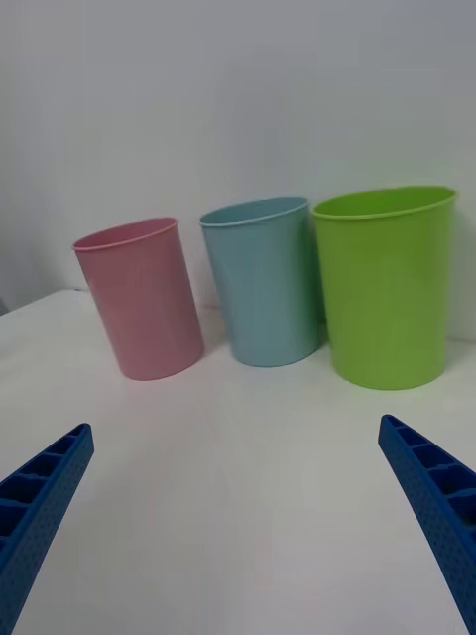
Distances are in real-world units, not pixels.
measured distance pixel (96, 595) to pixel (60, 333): 623 millimeters
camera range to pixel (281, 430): 461 millimeters
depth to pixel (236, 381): 571 millimeters
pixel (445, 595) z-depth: 281 millimeters
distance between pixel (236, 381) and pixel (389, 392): 209 millimeters
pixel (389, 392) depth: 476 millimeters
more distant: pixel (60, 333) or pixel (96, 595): Pixel (60, 333)
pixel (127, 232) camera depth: 675 millimeters
